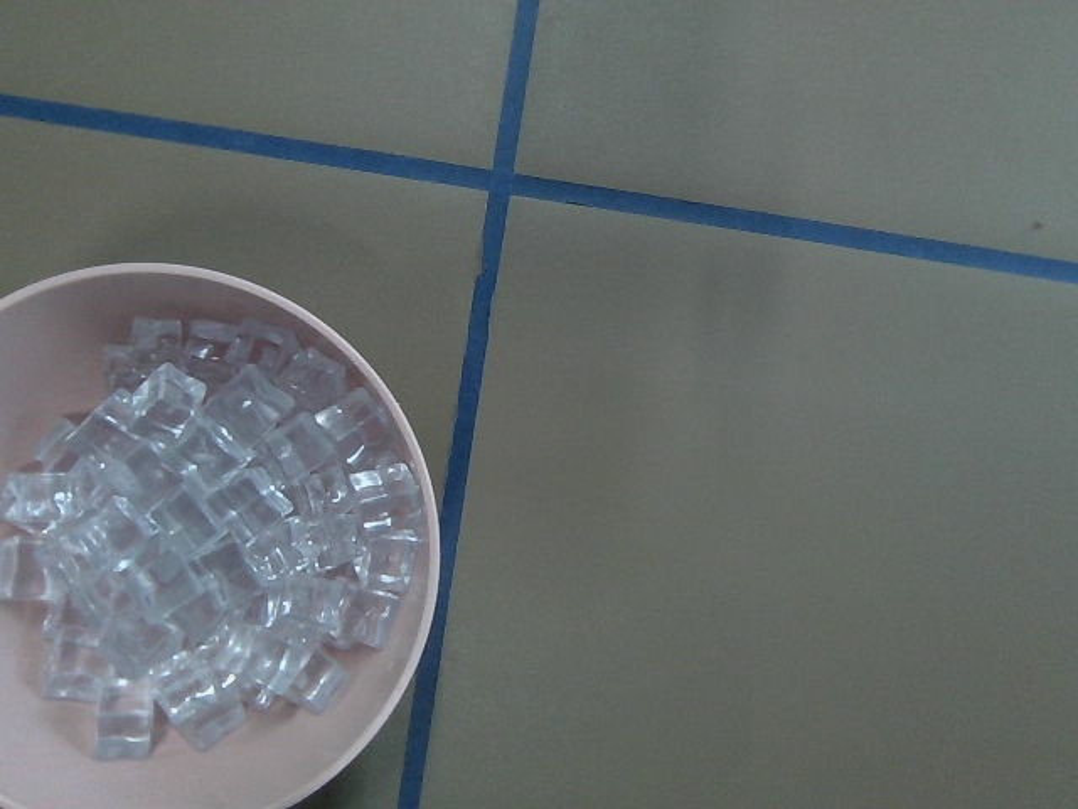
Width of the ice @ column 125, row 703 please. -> about 2.2 cm
